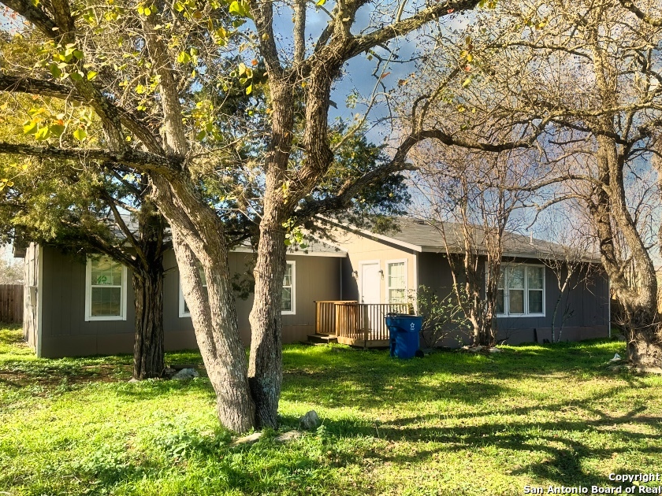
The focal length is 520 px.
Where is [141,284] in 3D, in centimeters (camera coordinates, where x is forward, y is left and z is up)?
(916, 334, -65)

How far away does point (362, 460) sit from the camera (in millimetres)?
4687

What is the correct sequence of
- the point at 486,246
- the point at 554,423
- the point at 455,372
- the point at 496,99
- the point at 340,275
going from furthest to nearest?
1. the point at 340,275
2. the point at 486,246
3. the point at 455,372
4. the point at 496,99
5. the point at 554,423

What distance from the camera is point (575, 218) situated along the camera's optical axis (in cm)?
1548

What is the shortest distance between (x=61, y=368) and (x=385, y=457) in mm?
7915

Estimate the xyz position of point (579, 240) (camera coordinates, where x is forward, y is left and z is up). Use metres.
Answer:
(15.08, -7.14, 0.21)

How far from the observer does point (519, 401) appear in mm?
7525

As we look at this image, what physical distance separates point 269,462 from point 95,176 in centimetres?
467

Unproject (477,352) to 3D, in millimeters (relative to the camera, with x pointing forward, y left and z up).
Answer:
(12898, -3618, -2571)

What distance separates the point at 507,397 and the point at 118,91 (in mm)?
7056

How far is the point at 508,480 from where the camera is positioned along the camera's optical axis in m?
4.30

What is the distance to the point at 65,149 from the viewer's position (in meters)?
4.10

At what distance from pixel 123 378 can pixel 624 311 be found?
31.9ft

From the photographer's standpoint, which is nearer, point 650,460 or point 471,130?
point 650,460

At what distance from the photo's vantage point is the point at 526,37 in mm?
7338

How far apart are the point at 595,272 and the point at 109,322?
1443 centimetres

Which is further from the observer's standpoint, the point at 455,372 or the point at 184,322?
the point at 184,322

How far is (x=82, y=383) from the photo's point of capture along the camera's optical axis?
28.2 ft

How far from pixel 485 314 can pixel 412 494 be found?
10.3 meters

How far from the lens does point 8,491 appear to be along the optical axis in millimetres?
3900

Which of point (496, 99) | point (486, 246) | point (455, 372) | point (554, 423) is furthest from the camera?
point (486, 246)

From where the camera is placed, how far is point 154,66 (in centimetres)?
523

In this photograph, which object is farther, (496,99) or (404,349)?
(404,349)
